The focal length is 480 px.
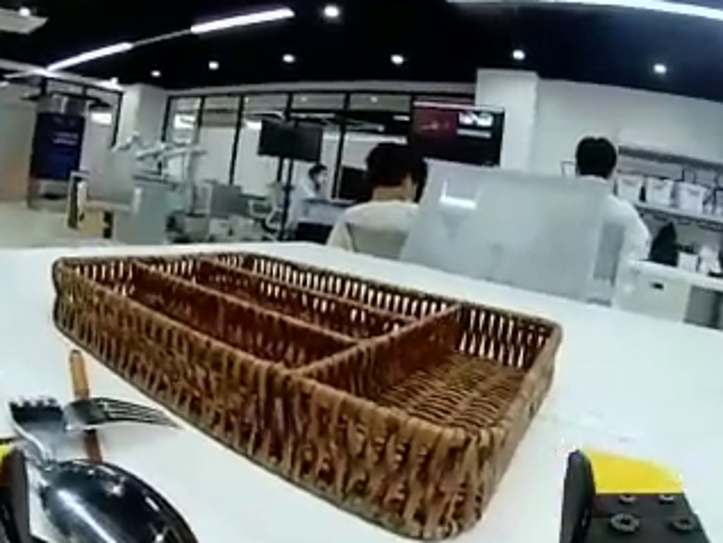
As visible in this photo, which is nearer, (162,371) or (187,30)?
(162,371)

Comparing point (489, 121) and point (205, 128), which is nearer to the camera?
point (489, 121)

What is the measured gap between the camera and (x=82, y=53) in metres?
4.431

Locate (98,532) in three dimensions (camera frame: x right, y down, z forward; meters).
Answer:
(-0.088, 0.095, 0.133)

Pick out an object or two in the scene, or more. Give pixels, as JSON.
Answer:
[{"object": "wicker tray", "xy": [310, 351]}]

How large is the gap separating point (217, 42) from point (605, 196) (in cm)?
520.9

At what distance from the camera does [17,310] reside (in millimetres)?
356

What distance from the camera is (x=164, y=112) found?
201.26 inches

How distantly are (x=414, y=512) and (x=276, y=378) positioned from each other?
0.283 ft

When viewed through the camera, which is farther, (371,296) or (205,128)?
(205,128)

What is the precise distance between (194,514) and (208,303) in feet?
0.646

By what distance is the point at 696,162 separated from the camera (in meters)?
3.760

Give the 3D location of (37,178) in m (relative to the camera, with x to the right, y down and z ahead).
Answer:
(-3.620, -1.027, 4.443)

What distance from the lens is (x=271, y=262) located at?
1.737 ft

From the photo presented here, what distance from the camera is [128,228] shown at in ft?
13.969

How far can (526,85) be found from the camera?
4794 mm

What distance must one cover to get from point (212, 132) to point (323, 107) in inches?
54.35

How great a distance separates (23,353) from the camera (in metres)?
0.283
